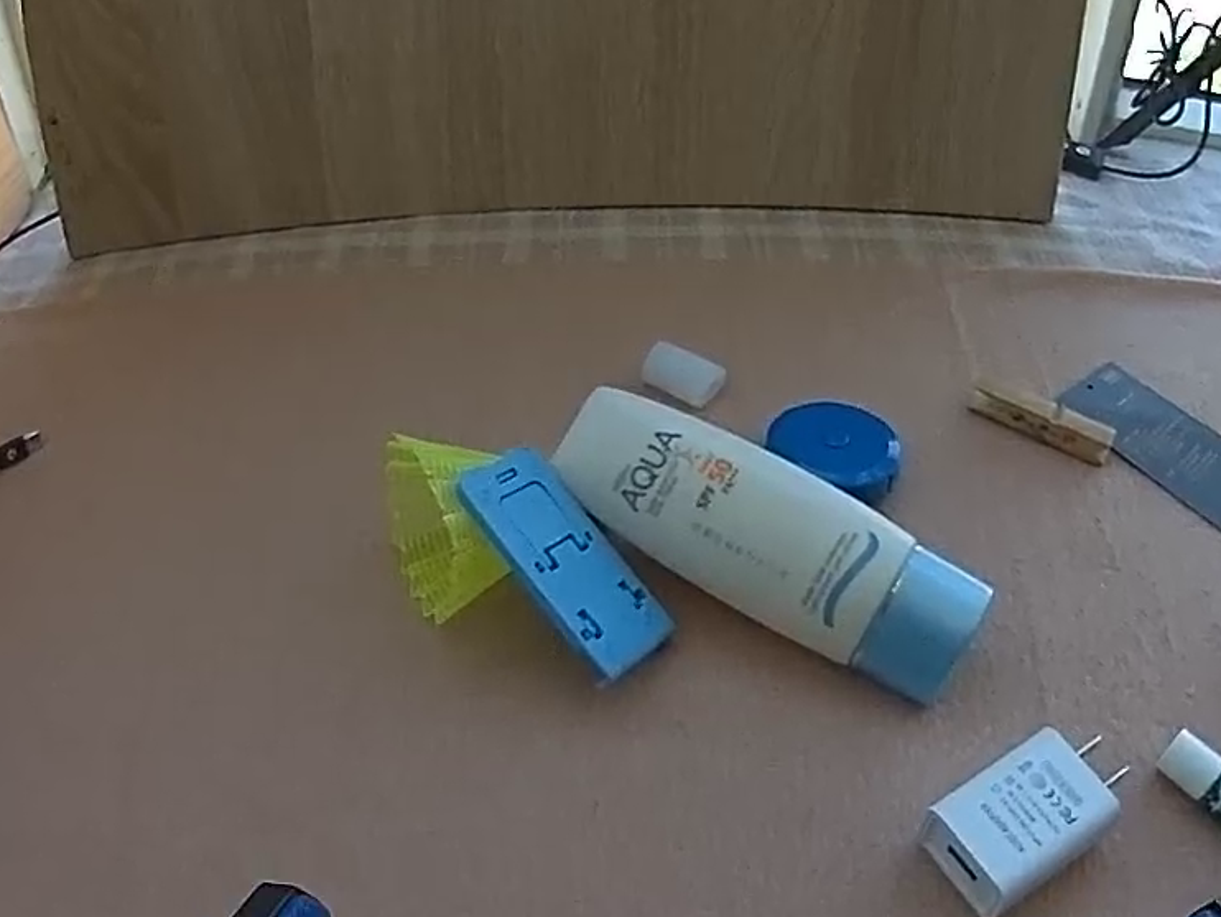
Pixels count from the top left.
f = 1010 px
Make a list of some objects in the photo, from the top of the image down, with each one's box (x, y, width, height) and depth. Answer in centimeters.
- wooden clothespin: [969, 380, 145, 86], 38.6 cm
- white sunscreen tube: [551, 387, 441, 316], 30.4 cm
- blue round lid: [764, 400, 139, 105], 36.4 cm

